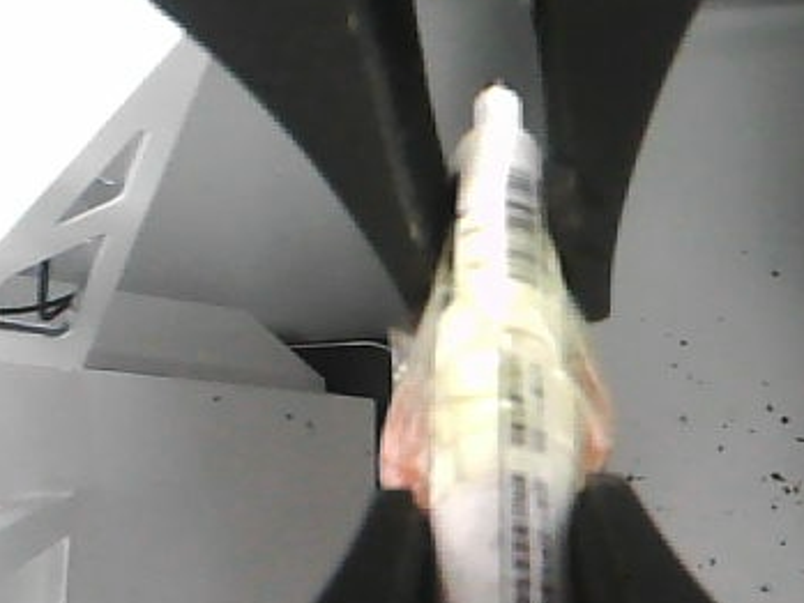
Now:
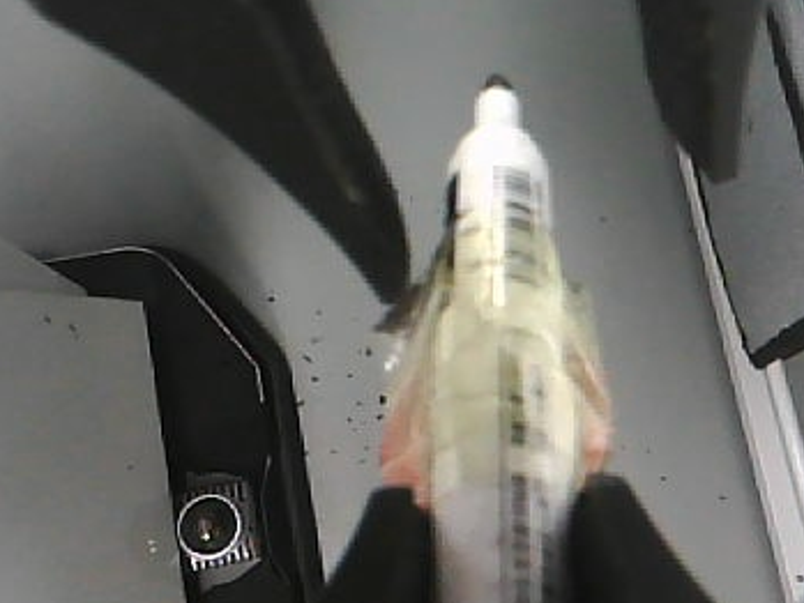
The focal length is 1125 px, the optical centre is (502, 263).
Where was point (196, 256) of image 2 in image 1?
hidden
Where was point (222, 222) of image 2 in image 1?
hidden
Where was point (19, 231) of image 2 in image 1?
[274, 314]
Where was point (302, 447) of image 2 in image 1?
hidden
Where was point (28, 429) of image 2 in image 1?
[259, 526]
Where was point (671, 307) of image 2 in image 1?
out of view
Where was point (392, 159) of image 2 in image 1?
[628, 279]
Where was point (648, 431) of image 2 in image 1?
out of view
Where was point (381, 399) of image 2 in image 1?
hidden
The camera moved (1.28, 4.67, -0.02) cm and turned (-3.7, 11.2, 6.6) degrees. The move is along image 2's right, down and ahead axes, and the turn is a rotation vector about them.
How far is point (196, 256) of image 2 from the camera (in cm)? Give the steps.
Same point in image 1: hidden, so can't triangulate
Depth ~ 111.1 cm
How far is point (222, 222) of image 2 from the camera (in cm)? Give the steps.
Same point in image 1: hidden, so can't triangulate
Depth ~ 112.3 cm
